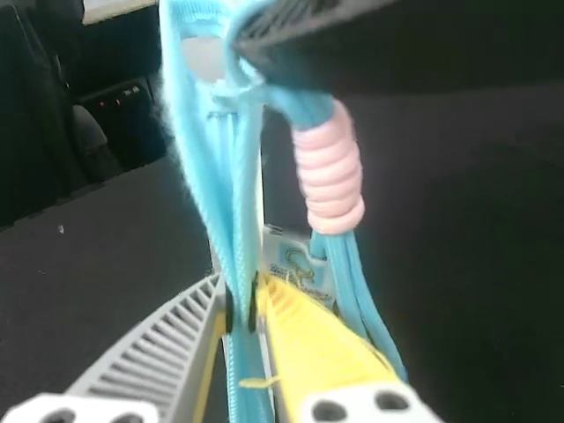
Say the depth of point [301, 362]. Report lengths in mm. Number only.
87

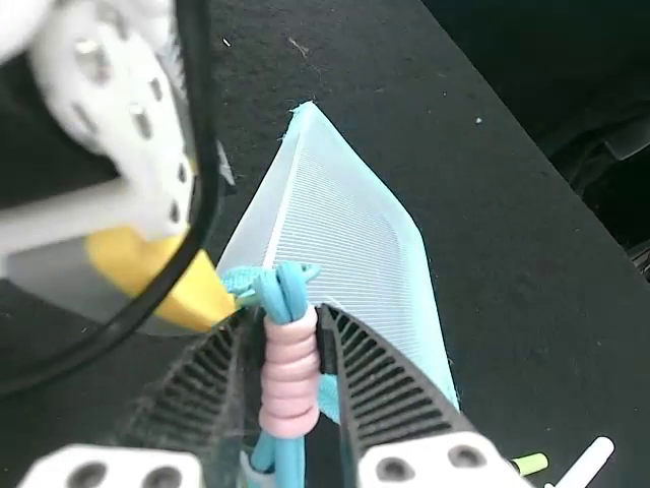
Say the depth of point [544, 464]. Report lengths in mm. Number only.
286

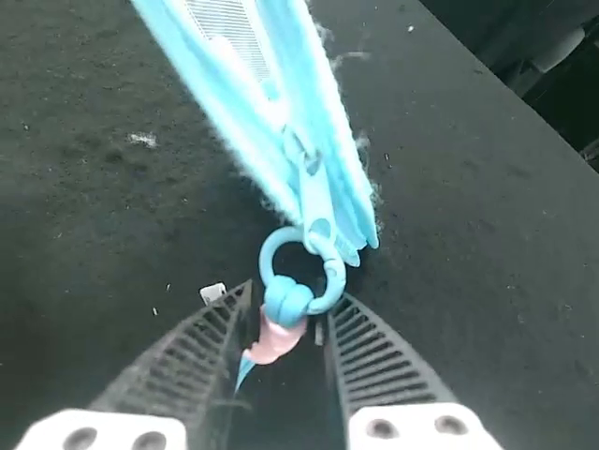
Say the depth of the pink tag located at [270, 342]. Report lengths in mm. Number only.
136

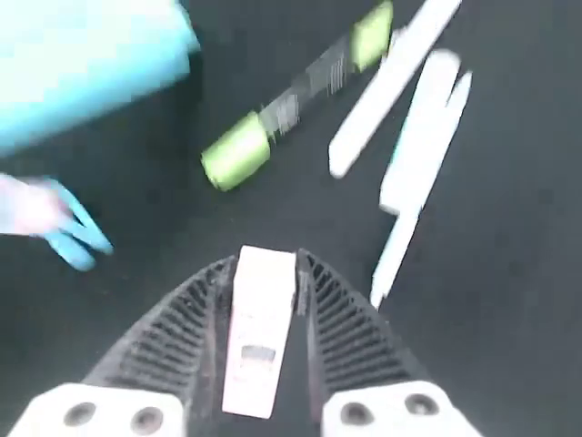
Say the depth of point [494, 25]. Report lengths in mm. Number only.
251

